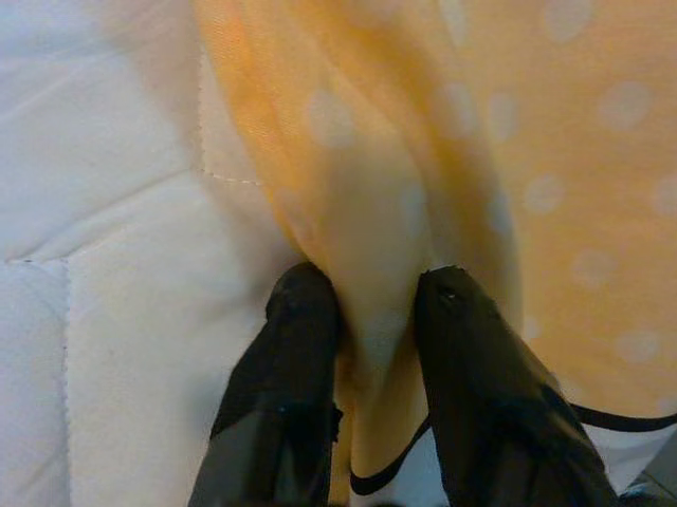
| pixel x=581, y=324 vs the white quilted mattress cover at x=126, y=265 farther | Pixel x=581, y=324 |
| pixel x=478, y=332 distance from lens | 2.7 in |
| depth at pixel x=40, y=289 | 3.5 in |
